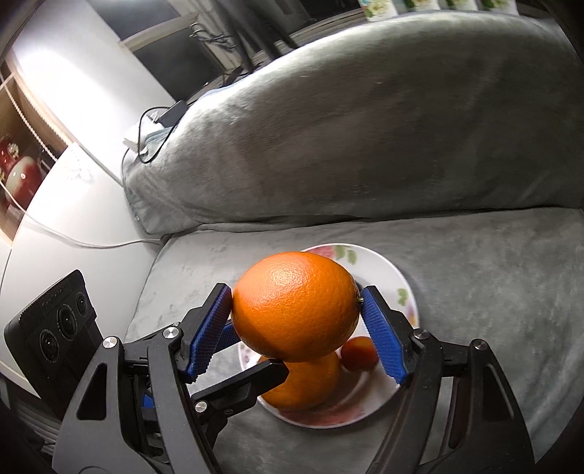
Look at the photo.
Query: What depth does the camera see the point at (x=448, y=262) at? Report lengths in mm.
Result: 178 millimeters
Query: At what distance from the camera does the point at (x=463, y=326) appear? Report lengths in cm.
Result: 13.9 centimeters
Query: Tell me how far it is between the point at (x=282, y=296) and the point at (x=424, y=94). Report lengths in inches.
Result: 6.6 inches
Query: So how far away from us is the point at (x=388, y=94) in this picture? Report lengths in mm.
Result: 134 millimeters
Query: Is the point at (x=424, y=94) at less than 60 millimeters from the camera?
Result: No
